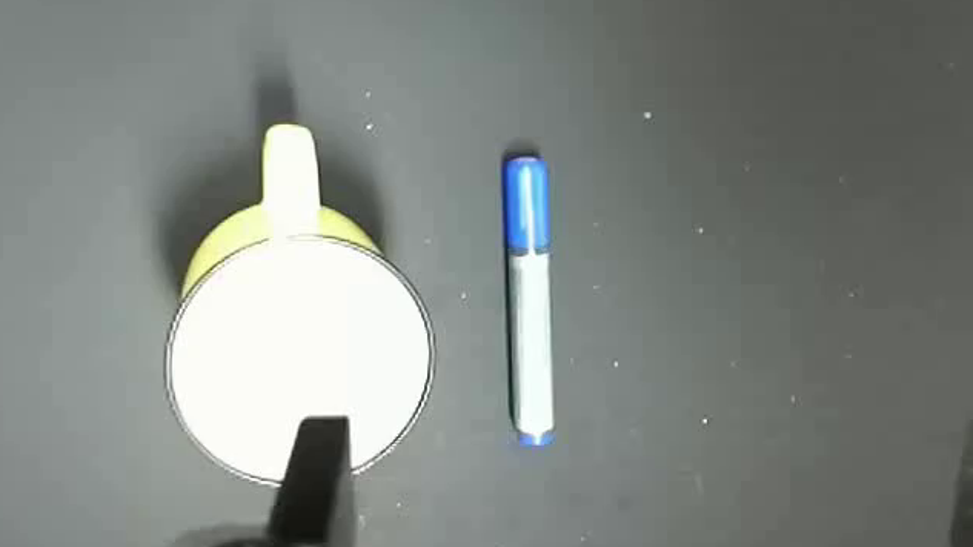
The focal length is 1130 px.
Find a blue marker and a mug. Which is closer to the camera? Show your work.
Blue marker: pixel (524, 185), depth ~ 47.7 cm
Mug: pixel (298, 341), depth ~ 40.0 cm
Comparison: 40.0 < 47.7
Closer: mug
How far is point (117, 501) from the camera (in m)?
0.494
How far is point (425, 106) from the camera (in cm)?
46.7
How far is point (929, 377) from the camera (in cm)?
55.9
